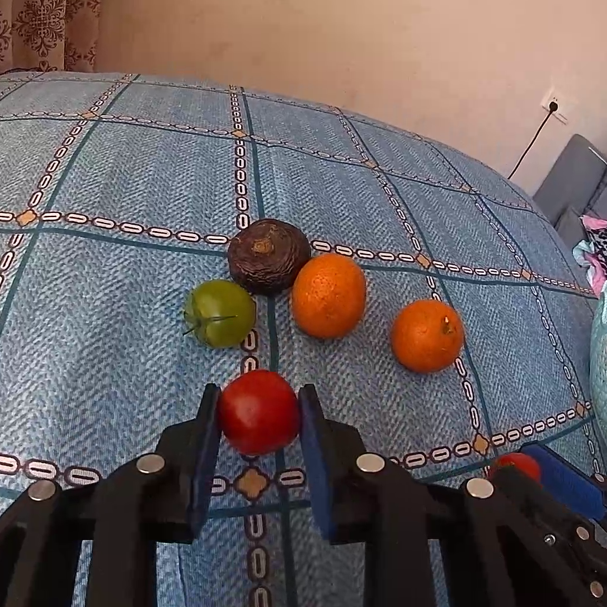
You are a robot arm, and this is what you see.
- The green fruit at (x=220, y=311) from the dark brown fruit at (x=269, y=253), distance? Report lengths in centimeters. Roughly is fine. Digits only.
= 5
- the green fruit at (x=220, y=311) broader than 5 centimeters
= No
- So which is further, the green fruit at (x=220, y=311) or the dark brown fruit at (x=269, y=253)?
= dark brown fruit
